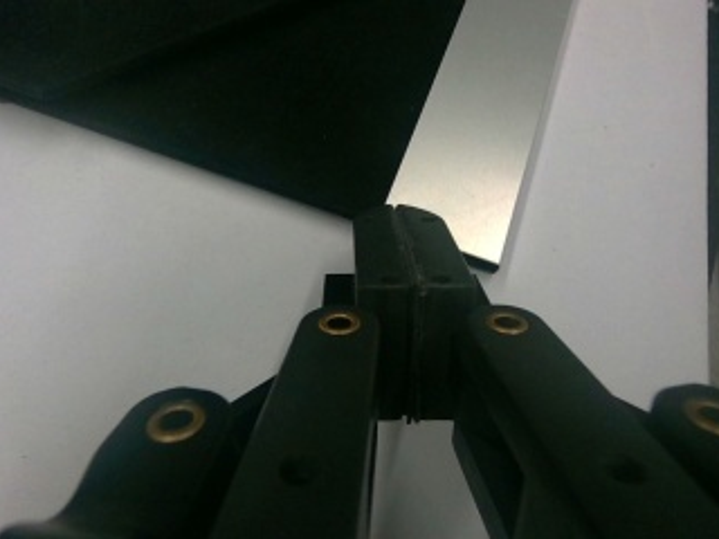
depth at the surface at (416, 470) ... 9.2cm
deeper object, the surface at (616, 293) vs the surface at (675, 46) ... the surface at (675, 46)
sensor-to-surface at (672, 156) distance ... 12.7cm
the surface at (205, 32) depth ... 13.3cm
